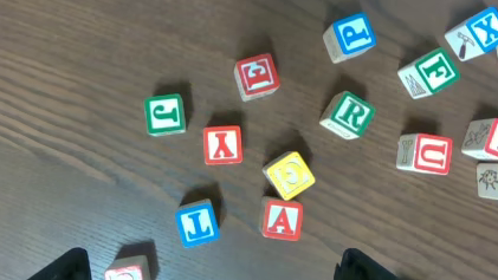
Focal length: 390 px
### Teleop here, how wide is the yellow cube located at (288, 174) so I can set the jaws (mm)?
Around 32 mm, I'd say.

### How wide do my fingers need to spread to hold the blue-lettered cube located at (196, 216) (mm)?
My estimate is 30 mm.

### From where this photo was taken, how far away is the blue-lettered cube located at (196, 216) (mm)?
That's 309 mm.

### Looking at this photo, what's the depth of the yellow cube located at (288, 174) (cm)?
31.2 cm, roughly.

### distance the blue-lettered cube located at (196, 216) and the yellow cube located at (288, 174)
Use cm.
approx 8.1 cm

